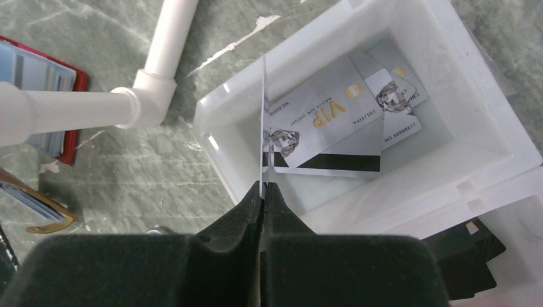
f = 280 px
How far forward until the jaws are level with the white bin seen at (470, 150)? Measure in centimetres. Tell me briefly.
Estimated 2.8 cm.
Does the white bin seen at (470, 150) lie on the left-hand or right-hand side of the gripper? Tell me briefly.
The answer is right.
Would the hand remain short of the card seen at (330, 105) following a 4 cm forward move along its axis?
yes
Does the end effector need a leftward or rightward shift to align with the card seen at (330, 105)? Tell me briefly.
For the card seen at (330, 105), it's right.
